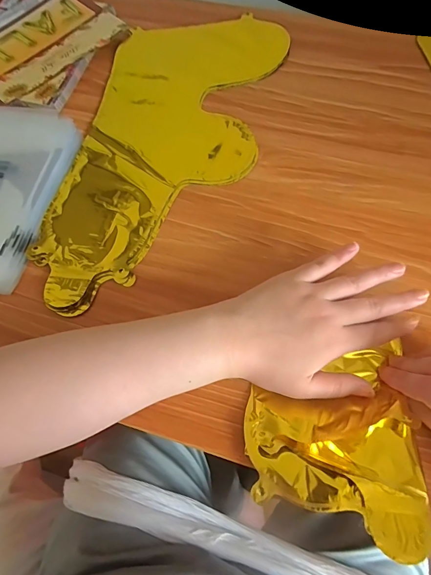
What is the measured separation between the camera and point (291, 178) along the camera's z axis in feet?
1.219

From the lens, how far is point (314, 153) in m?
0.381

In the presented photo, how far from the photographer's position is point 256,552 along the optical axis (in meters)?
0.424

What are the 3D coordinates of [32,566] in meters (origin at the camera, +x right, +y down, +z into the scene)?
(-0.252, 0.385, 0.482)

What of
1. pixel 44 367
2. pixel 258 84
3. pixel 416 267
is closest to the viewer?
pixel 44 367

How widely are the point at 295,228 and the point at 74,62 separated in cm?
34.4

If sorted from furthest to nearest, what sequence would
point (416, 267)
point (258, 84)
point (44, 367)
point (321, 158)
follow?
point (258, 84) > point (321, 158) > point (416, 267) > point (44, 367)

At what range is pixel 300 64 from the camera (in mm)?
437

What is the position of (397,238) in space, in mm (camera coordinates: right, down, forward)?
(179, -48, 343)

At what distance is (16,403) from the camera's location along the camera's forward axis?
0.824 feet

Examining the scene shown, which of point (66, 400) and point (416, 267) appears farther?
point (416, 267)

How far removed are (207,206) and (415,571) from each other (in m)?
0.502

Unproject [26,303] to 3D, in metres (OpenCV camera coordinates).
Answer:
(-0.192, 0.017, 0.354)

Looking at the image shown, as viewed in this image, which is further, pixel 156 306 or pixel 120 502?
pixel 120 502

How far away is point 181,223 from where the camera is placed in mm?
358

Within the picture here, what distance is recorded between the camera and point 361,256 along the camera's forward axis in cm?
33.9

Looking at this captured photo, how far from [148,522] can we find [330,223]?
0.420 meters

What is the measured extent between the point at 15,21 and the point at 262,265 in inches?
18.46

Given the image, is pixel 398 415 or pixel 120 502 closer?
pixel 398 415

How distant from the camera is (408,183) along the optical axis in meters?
0.364

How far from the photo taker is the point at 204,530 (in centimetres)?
43.6

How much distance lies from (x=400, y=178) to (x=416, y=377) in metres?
0.215

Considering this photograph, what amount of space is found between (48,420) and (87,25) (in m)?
0.487
